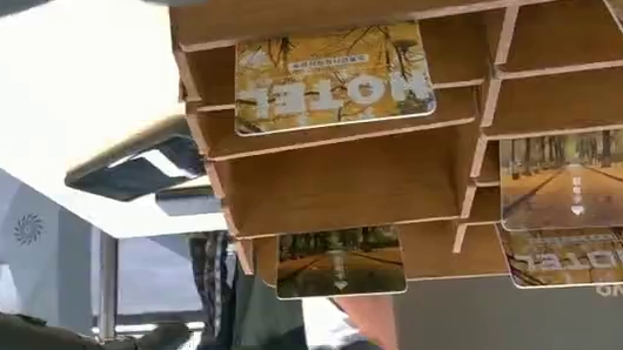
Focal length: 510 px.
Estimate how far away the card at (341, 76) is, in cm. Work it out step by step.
True size ≈ 5.5 cm
Edges: (237, 88), (427, 67)
Apparent size = √((427 − 237)² + (88 − 67)²) = 191 px
Distance = focal length × true size / apparent size = 510 × 5.5 / 191 = 14.7 cm
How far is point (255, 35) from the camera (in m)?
0.157
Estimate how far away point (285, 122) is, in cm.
14.3
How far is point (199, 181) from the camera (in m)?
0.503
